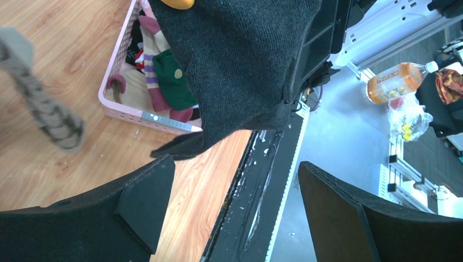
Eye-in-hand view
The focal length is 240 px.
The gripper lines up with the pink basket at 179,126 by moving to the left.
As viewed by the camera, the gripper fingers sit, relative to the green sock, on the right.
